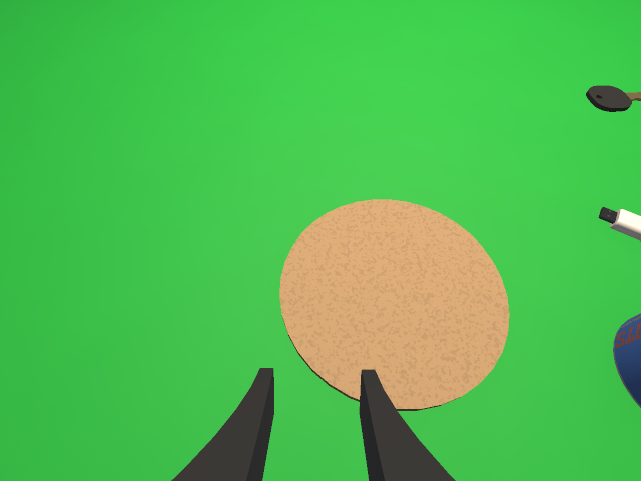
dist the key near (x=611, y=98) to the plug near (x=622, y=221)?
11.7 cm
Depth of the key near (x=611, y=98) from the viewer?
24.4 cm
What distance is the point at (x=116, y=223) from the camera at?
18.8 cm
